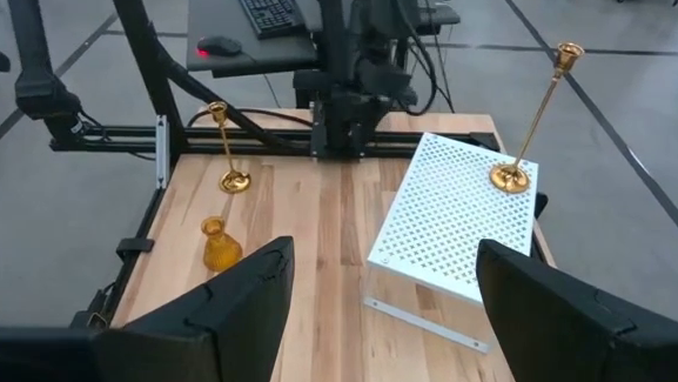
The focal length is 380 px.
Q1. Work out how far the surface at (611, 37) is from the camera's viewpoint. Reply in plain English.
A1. 11.1 ft from the camera.

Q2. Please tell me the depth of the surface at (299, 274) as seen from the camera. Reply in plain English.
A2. The camera is 2.2 ft from the surface at (299, 274).

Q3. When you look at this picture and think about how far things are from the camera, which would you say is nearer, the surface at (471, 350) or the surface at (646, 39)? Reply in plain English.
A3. The surface at (471, 350) is closer.

